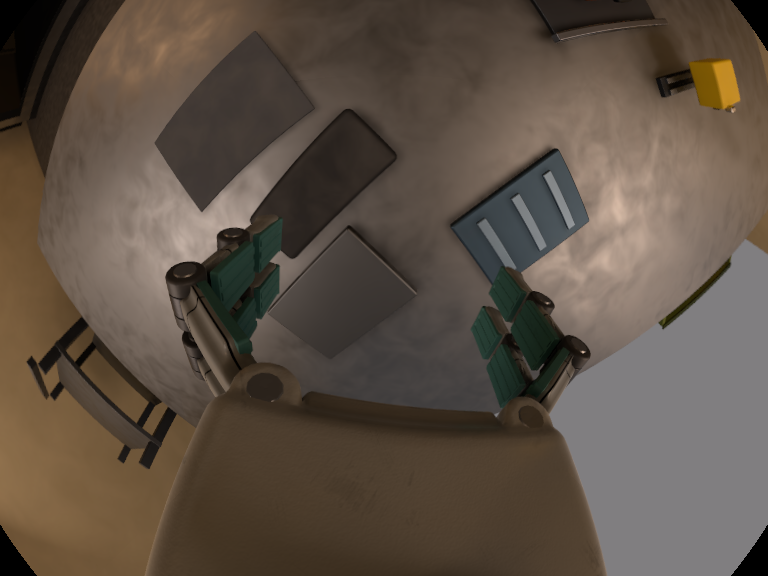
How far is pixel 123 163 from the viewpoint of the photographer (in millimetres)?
223

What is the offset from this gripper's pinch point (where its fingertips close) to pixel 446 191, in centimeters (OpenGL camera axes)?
(6.1, 9.2, -10.8)

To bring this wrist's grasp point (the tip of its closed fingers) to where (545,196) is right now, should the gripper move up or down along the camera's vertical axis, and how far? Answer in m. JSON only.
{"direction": "up", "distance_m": 0.092}

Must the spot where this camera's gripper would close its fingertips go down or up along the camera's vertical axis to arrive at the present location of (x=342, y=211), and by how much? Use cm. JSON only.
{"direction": "up", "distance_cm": 7.4}

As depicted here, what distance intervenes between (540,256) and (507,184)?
0.096 meters

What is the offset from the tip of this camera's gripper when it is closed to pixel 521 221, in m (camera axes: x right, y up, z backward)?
(0.145, 0.066, -0.110)

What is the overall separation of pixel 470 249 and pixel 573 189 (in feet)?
0.462

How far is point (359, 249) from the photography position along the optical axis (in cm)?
27.8

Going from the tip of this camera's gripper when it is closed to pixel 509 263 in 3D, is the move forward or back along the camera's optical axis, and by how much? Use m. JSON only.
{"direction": "forward", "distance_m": 0.132}

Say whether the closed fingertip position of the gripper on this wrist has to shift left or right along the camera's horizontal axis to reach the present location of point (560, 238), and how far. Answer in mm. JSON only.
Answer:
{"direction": "right", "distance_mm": 202}

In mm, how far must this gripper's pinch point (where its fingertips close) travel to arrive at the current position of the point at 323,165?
151

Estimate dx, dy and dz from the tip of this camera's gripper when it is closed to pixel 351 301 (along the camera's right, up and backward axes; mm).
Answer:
(-39, -21, -163)

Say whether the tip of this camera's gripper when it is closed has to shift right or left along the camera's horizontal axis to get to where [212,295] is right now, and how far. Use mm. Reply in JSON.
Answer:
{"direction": "left", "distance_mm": 52}

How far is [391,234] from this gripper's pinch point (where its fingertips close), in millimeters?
143

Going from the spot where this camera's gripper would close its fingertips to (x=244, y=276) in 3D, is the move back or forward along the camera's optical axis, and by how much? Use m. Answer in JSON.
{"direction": "back", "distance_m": 0.051}

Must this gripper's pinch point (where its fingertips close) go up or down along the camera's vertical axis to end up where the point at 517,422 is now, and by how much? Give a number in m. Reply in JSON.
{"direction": "down", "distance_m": 0.037}

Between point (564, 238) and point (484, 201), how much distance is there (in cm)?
11.3

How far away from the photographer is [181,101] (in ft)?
0.640

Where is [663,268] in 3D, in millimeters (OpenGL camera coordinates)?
(473, 33, -284)

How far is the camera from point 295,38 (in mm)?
174
